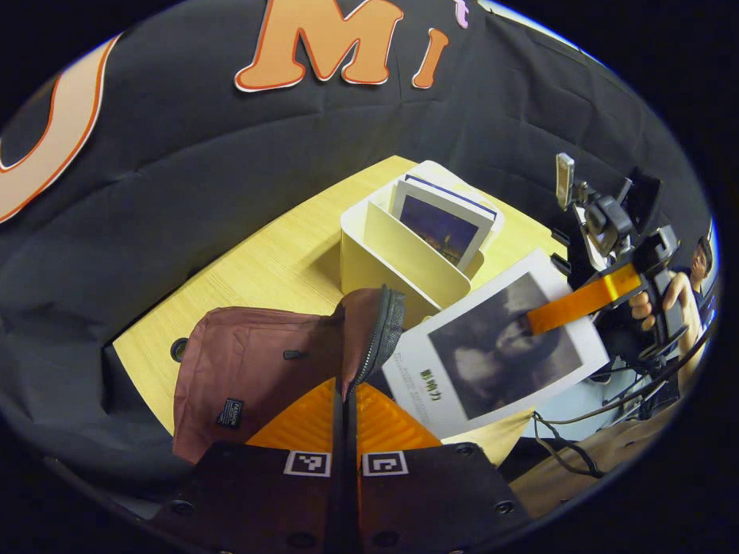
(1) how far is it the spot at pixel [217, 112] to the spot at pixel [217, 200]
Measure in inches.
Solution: 7.4
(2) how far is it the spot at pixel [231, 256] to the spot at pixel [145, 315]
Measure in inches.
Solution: 10.2
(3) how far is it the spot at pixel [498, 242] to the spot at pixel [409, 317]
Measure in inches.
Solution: 18.4
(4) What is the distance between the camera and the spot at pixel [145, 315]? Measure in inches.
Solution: 15.3
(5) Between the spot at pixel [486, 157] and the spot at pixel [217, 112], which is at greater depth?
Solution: spot at pixel [486, 157]
